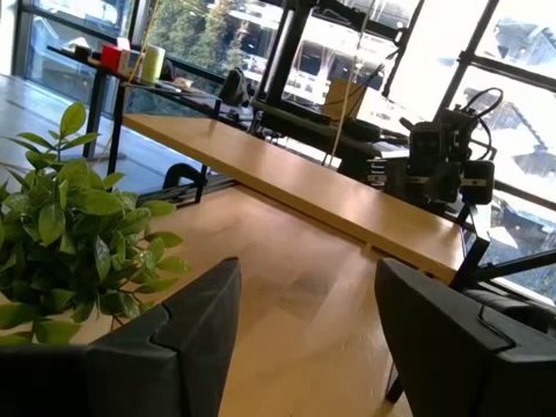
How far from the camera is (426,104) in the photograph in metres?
2.111

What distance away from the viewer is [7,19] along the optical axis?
11.542 feet

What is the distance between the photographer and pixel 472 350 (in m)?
0.062

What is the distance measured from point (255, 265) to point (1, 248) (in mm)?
325

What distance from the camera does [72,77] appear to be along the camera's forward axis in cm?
343.4

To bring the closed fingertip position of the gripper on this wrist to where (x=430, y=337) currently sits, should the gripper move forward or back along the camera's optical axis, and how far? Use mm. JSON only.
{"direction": "back", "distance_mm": 35}

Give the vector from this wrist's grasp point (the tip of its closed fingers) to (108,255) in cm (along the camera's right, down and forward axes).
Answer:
(-11.9, 1.0, 13.0)

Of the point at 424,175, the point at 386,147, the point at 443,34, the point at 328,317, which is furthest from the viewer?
the point at 443,34

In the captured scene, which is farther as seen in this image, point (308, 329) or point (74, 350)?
point (308, 329)

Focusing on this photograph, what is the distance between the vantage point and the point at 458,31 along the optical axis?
2.010m

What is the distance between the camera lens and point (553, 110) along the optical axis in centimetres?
204.2

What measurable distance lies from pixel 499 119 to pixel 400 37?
120.9 cm

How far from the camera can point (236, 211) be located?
693 millimetres

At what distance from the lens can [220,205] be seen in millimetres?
689

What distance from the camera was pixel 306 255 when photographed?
2.014 feet

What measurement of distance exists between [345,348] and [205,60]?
3082mm

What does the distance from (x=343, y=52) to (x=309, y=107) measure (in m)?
1.082

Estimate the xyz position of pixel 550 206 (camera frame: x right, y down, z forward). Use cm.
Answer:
(155.8, -1.0, 212.3)

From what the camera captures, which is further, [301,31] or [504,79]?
[504,79]

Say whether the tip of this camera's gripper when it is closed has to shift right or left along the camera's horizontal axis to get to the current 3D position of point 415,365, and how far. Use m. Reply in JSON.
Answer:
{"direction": "right", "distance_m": 0.020}

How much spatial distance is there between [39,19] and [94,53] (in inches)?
65.62

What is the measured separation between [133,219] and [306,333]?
0.244 m

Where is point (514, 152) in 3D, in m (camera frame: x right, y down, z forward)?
(1.360, -0.322, 2.140)

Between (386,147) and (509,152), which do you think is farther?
(509,152)

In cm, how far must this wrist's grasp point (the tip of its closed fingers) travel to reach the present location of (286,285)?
39.8

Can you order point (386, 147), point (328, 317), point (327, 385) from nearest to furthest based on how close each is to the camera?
point (327, 385)
point (328, 317)
point (386, 147)

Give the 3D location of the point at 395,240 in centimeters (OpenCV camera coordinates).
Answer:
(11.0, 3.0, 35.1)
